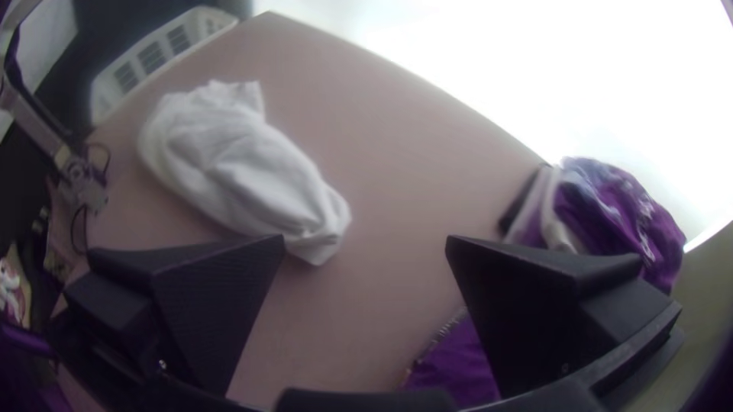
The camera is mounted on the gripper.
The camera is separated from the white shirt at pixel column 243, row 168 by 30.7 centimeters.
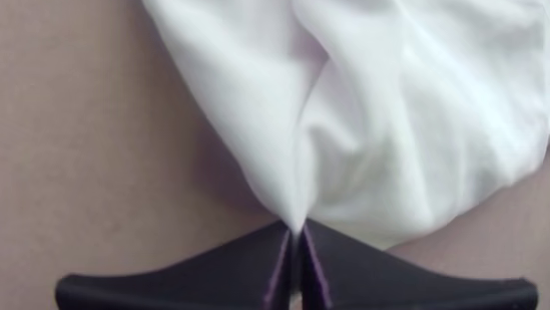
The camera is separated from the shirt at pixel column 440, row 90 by 14.8 centimeters.
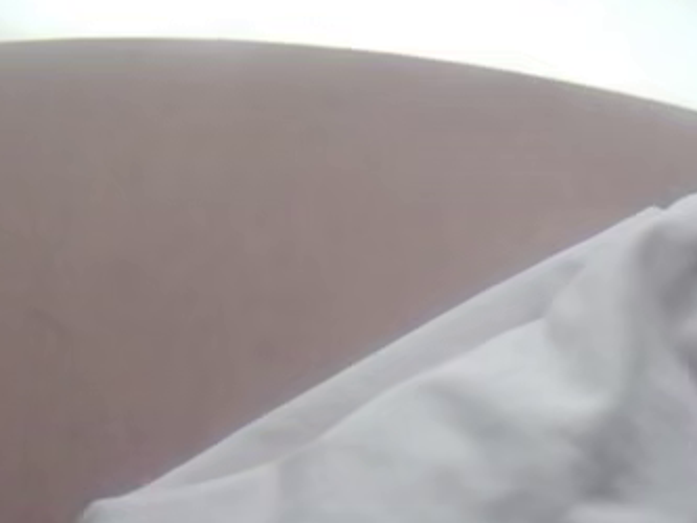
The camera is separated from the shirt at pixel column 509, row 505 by 20.5 centimeters.
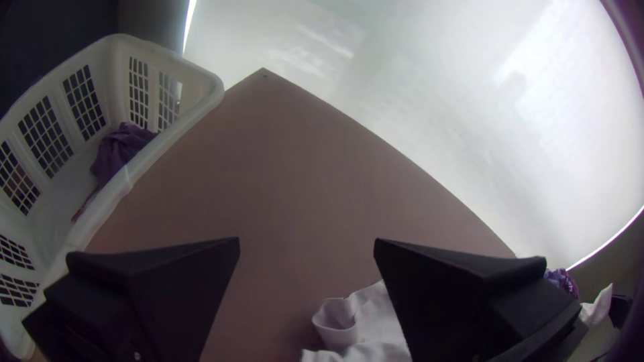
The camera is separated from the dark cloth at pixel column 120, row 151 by 40.1 centimeters.
